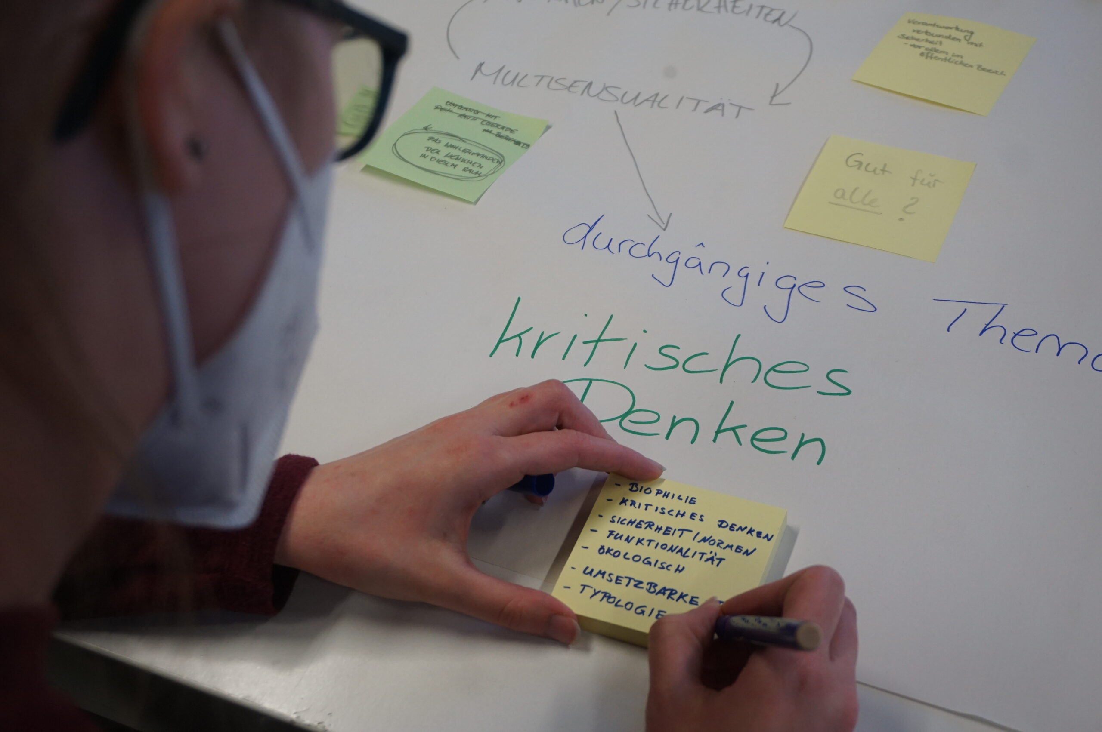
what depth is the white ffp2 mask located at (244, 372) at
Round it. 37 cm
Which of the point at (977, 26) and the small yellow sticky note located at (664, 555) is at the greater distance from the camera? the point at (977, 26)
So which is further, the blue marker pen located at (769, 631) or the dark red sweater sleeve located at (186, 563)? the dark red sweater sleeve
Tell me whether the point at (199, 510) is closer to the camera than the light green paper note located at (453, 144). yep
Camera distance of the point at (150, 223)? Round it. 32 cm
